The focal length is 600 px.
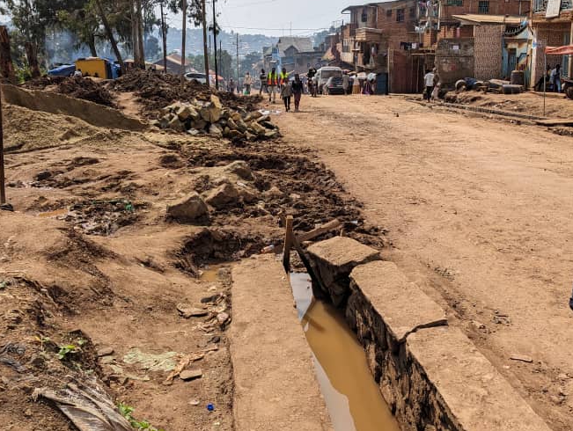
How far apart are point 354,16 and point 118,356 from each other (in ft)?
211

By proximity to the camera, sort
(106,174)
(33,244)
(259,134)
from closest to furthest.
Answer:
(33,244), (106,174), (259,134)

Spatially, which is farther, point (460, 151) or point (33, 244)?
point (460, 151)

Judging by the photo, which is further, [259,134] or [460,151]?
[259,134]

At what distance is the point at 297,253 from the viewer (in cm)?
737

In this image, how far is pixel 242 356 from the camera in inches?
186

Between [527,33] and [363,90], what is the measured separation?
10340mm

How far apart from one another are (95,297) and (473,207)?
5707 millimetres

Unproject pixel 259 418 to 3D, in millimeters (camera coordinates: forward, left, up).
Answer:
(3961, 172, -1293)

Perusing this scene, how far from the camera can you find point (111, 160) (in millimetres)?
11934

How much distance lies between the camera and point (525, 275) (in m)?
6.19

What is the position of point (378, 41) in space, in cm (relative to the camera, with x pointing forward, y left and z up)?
(5343, -836, 1589)

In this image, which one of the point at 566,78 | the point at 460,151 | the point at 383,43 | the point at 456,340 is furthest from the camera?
the point at 383,43

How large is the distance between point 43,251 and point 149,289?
1.03 m

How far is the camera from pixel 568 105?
19862 millimetres

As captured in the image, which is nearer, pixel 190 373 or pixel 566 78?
pixel 190 373

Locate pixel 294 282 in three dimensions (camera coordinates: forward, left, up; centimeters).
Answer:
(702, -9, -77)

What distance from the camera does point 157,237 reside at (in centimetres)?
748

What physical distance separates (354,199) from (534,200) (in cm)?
274

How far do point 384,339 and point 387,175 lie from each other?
6.69 metres

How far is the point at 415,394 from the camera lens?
4136mm

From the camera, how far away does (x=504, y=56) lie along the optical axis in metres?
31.4

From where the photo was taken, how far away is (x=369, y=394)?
16.6 feet
